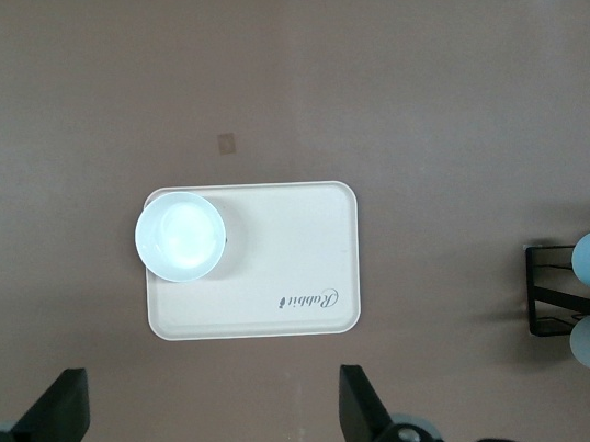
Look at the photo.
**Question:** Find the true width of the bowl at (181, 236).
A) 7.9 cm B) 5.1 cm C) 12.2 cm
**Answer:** C

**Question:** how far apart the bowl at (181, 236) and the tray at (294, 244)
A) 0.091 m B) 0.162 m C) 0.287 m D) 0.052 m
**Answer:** B

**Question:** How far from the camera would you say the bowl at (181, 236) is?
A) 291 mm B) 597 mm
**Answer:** B

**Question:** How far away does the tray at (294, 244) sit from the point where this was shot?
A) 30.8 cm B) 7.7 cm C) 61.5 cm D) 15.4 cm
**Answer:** C

